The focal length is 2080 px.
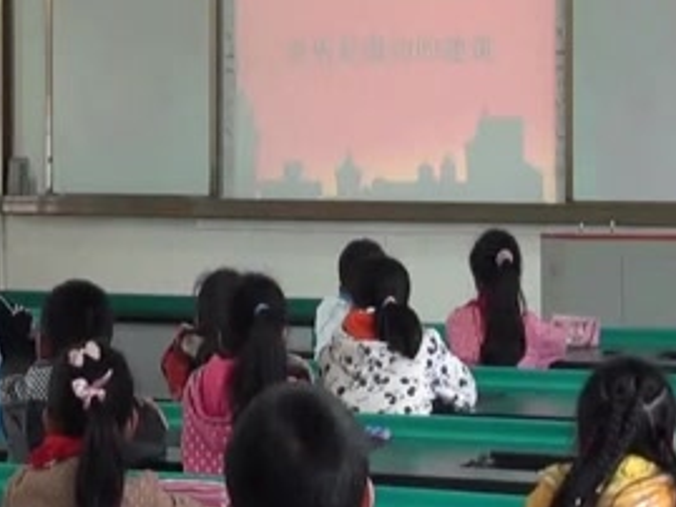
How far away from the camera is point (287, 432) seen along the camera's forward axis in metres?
2.12

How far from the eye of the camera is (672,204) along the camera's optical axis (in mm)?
8362

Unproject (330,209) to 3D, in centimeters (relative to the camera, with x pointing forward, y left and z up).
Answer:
(882, 3, 19)

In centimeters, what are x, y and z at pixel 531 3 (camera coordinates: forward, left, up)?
(849, -78, 101)

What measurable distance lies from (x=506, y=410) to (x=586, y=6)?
3786 millimetres

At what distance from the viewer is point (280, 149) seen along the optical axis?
29.1ft

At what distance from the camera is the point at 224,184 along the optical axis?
29.4 ft

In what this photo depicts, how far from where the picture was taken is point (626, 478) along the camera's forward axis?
2.78 m

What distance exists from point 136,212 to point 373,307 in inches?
159

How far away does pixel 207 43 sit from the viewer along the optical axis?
351 inches

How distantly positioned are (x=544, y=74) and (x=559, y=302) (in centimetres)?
159

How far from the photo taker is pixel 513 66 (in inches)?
336

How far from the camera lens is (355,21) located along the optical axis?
874cm

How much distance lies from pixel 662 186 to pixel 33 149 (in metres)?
2.76

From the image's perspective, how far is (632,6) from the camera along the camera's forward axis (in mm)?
8360

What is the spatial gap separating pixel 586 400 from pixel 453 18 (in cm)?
590

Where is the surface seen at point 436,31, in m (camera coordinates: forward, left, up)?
(8.63, -0.40, 0.92)

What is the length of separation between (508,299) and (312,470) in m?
3.78
